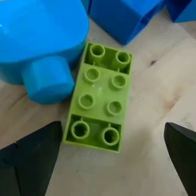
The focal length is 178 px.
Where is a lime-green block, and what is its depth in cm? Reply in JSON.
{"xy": [99, 98], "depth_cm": 10.1}
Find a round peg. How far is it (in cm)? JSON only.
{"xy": [26, 46], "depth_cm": 9.0}
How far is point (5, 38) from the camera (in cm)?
8.9
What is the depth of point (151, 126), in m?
0.124
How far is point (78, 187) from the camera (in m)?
0.105
